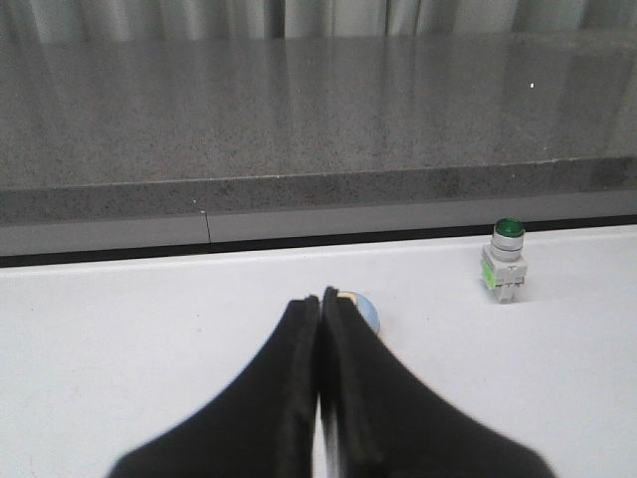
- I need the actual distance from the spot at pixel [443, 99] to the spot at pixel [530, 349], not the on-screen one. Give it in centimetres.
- approx 37.0 centimetres
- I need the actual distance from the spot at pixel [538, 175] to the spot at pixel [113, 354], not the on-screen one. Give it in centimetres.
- approx 44.9 centimetres
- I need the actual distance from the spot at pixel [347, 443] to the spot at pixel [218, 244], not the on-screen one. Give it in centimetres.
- approx 50.5 centimetres
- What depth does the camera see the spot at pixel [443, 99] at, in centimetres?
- It's about 67.6 centimetres away.
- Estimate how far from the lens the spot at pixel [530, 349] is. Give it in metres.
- It's about 0.432 metres away.
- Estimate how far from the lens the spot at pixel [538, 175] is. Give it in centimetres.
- Maybe 52.0 centimetres.
